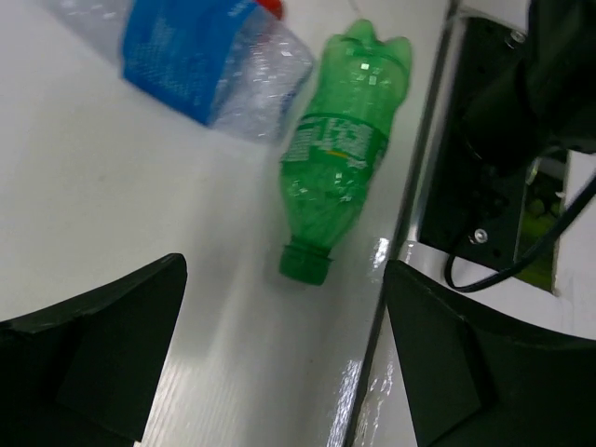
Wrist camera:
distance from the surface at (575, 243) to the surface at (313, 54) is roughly 249 mm
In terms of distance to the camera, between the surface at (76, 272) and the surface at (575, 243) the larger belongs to the surface at (575, 243).
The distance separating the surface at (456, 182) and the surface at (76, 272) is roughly 256 mm.
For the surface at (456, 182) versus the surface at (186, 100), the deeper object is the surface at (456, 182).
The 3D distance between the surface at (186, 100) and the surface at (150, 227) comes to 82 mm.
